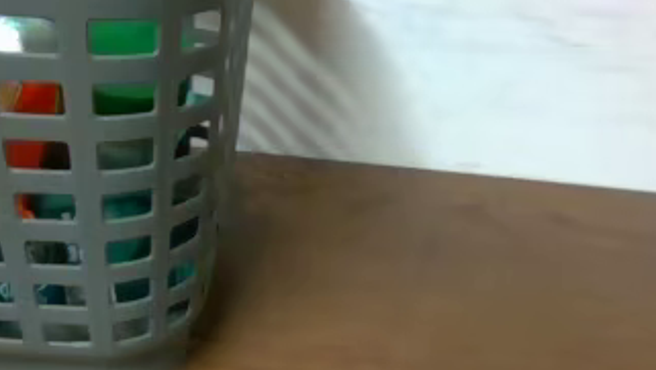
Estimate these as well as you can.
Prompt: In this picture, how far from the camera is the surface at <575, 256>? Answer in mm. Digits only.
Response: 503

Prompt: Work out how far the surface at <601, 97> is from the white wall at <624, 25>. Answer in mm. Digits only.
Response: 61

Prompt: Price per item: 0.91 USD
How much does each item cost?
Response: 0.91 USD

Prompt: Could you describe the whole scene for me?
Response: A grey plastic basket with a grid of openings stands on the left of a brown surface, holding items in green, teal and orange-red. Behind it is a bright white background with some shadows on it. The rest of the brown surface looks empty.

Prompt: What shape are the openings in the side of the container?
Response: They are roughly rectangular with rounded corners.

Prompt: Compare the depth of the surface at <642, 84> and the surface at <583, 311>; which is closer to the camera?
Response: surface at <583, 311>

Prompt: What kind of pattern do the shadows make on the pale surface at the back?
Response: They form soft, slanted stripes.

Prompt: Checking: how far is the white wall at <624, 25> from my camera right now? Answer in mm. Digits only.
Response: 568

